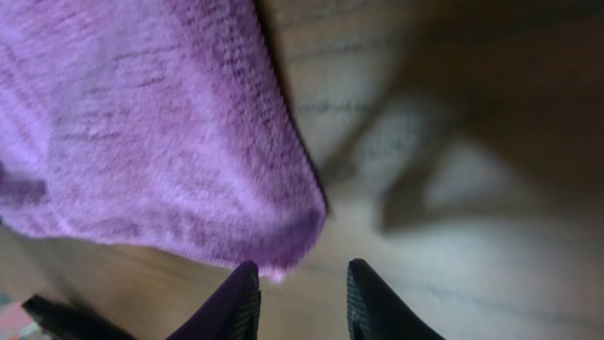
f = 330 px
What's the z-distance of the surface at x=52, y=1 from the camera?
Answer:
It's about 11.2 centimetres away.
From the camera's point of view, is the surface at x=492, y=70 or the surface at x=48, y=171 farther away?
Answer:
The surface at x=48, y=171 is further.
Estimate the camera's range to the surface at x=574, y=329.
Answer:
Maybe 8.7 centimetres.
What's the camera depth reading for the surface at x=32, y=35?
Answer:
About 12.9 centimetres from the camera.
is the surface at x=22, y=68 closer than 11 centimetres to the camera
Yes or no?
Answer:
No
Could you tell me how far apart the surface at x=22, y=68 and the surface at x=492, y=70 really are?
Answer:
roughly 18.9 centimetres
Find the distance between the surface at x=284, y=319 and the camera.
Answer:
15.9 centimetres, roughly.
